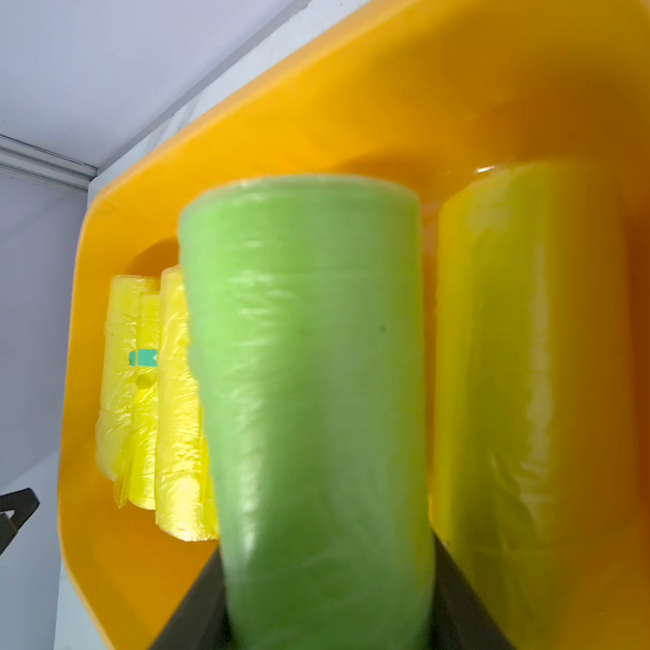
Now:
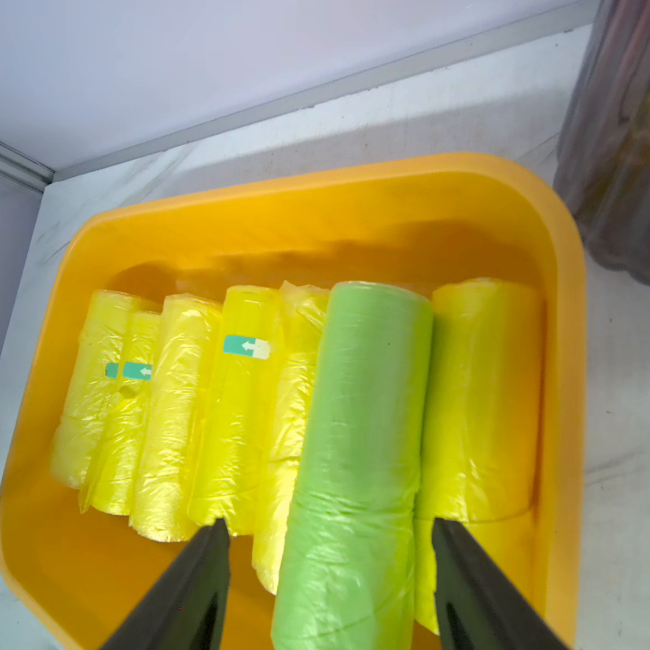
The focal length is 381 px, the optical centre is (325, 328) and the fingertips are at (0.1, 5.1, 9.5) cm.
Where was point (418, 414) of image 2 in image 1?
[419, 382]
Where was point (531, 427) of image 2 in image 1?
[624, 395]
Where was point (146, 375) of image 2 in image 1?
[155, 362]
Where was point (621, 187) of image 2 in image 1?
out of view
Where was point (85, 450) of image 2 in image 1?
[119, 443]
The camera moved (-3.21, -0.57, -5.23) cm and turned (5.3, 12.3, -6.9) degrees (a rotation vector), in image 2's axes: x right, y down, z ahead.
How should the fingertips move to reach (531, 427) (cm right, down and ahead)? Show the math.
Same point in image 1: (624, 395)
Lens distortion: small, but non-square pixels can throw off triangulation
Estimated depth ≈ 14.7 cm
Right of the camera ≈ 8.0 cm
Down from the camera ≈ 3.6 cm
Offset = (right, down, depth) - fingertips = (8.0, 3.6, 14.7) - (0.1, 5.1, 9.5) = (7.9, -1.5, 5.2) cm
If I closed now, would that point be between the fingertips? no
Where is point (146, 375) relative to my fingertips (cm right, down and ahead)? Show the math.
Same point in image 1: (155, 362)
Lens distortion: small
Without the rotation = (155, 362) rotated by (-5.3, -12.3, 6.9) degrees = (36, 376)
Parallax in x = 36 - 146 = -110 px
Pixels from centre = 36 - 325 = -289 px
Depth = (focal length * move right - pixels from centre * move ahead) / parallax = (381 * (-3.21) - (-289) * (-5.23)) / (-110) = (-1223.01 - 1511.47) / (-110) = -2734.48 / (-110) = 24.9 cm
Right of the camera ≈ -11.7 cm
Down from the camera ≈ 2.9 cm
Offset = (right, down, depth) - fingertips = (-11.7, 2.9, 24.9) - (0.1, 5.1, 9.5) = (-11.8, -2.2, 15.4) cm
If I closed now, would that point be between the fingertips? no
